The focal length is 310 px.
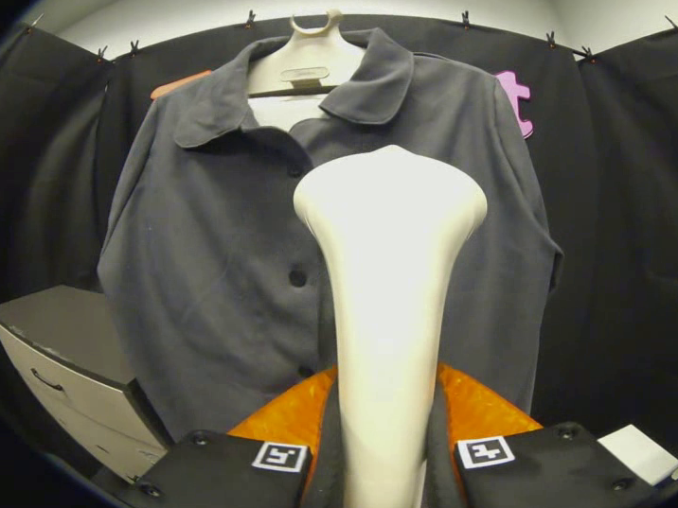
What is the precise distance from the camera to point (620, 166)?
669mm

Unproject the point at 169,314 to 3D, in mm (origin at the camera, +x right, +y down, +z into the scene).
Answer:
(-176, 74, 271)

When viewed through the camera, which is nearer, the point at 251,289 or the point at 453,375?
the point at 453,375

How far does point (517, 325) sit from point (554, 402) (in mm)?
1181

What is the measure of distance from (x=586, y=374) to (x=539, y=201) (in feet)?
3.657

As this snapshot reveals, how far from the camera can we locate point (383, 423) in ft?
0.309

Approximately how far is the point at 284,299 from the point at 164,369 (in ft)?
0.618

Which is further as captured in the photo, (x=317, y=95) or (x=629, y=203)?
(x=629, y=203)

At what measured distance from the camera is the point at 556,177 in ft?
2.733

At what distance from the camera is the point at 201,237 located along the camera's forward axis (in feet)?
0.851

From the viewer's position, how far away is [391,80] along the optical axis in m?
0.223

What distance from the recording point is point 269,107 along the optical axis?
25.0 cm

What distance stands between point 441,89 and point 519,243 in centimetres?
17.9

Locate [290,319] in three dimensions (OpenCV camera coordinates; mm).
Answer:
(-42, 62, 247)

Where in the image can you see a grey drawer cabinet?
[75,367]

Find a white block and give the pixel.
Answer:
[638,452]

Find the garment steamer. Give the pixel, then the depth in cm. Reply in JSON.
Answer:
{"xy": [387, 310], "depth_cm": 11.0}

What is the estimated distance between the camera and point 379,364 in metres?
0.105

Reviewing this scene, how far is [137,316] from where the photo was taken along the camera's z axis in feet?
0.892

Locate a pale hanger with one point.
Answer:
(308,60)

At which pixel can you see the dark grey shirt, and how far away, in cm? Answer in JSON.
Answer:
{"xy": [217, 244], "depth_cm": 25.7}

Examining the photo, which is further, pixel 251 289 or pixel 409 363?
pixel 251 289
